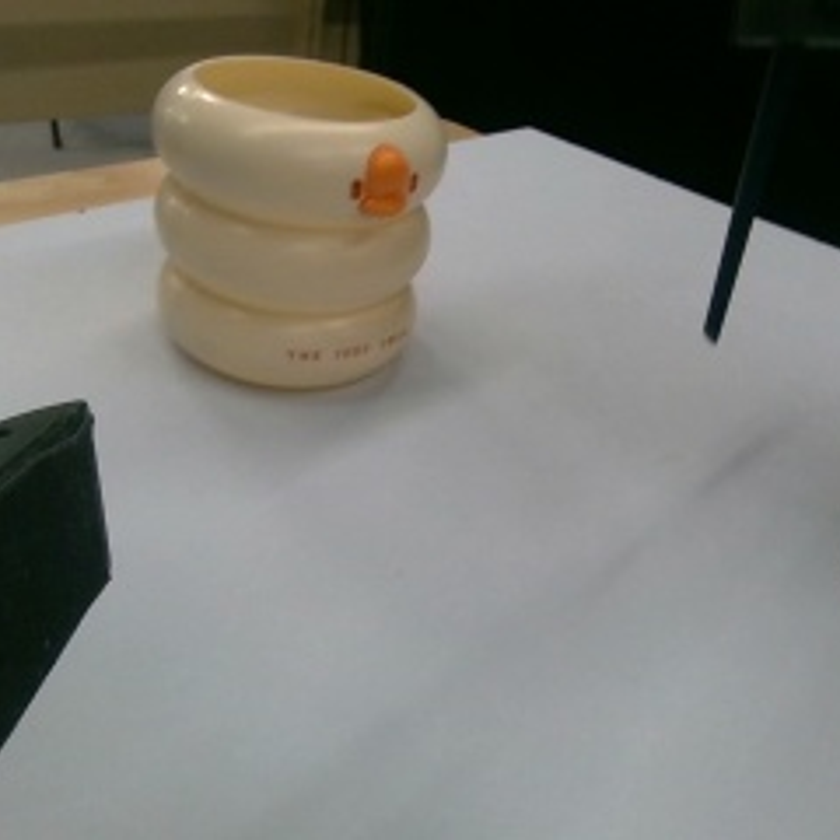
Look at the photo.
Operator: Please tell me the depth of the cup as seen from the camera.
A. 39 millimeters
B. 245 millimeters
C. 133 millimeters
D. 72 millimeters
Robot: B. 245 millimeters
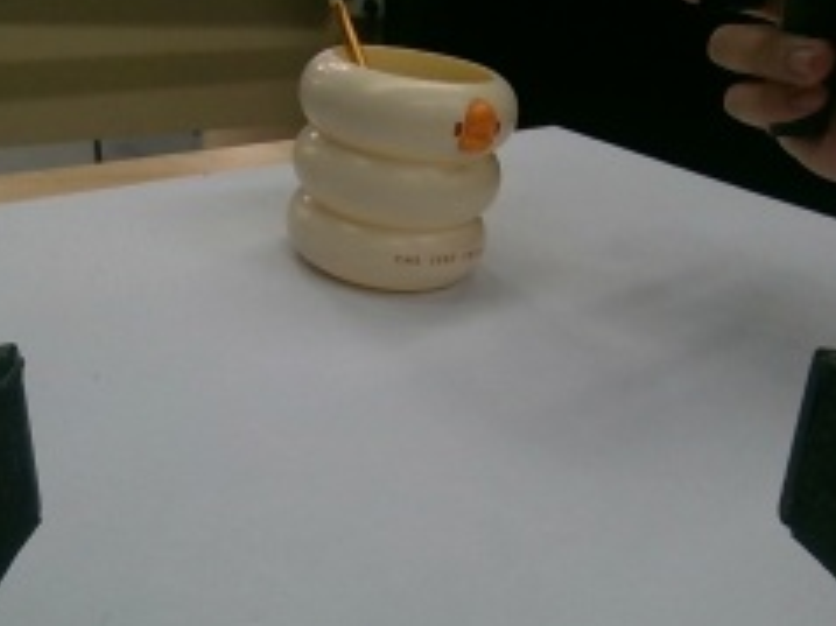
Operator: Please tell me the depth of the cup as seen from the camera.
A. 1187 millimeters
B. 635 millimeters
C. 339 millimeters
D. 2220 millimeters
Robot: C. 339 millimeters
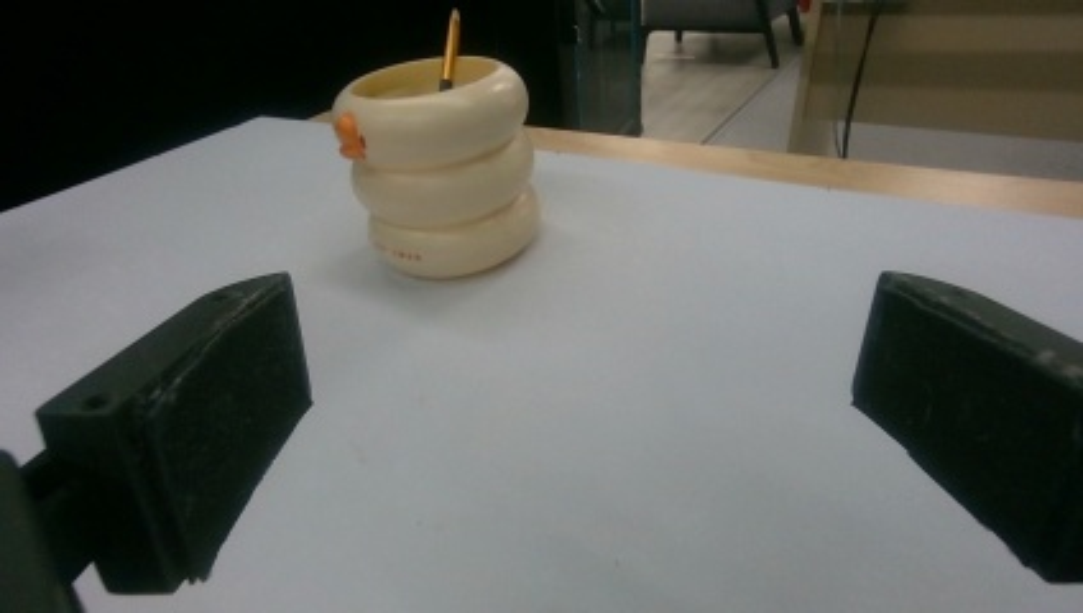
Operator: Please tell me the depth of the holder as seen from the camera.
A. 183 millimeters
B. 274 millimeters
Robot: B. 274 millimeters
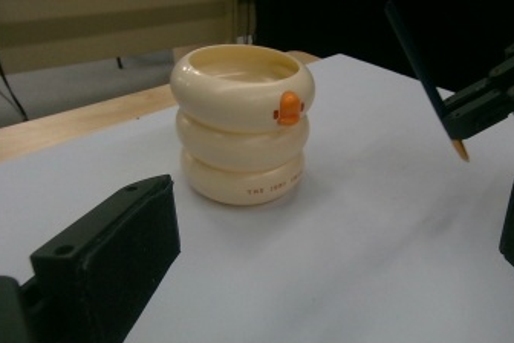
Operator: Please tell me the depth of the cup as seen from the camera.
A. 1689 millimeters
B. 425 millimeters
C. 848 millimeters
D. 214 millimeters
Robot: D. 214 millimeters
